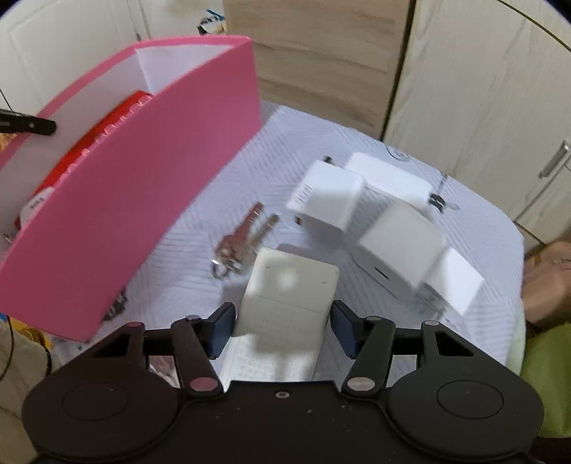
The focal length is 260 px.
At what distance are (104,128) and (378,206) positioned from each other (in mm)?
335

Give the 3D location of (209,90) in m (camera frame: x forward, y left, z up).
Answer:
(0.177, 0.056, 0.123)

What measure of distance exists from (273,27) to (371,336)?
2.175 ft

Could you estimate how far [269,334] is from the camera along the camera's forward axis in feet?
0.407

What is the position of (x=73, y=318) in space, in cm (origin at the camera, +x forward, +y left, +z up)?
(14.8, 15.4, -5.3)

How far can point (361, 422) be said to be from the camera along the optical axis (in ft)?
0.147

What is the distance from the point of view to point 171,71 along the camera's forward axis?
257mm

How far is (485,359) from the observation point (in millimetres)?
56

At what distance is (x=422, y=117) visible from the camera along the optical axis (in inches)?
17.42

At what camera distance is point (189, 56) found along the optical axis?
0.747 feet

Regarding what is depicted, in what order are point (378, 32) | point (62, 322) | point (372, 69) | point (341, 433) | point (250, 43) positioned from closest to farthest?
point (341, 433) < point (62, 322) < point (250, 43) < point (378, 32) < point (372, 69)

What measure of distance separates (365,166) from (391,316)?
0.468 feet

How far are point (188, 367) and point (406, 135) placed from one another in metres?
0.600

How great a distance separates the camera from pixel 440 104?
1.283 ft

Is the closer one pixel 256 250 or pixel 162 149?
pixel 162 149

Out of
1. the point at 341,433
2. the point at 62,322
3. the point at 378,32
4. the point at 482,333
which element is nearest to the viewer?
the point at 341,433

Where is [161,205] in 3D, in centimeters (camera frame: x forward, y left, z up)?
(19.5, 9.5, 3.4)

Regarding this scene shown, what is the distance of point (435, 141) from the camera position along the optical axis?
1.528ft

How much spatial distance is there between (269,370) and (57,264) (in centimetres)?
14.3

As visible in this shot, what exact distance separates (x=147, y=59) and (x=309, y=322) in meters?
0.367

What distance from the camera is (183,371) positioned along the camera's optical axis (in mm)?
62

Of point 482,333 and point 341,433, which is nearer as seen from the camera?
point 341,433
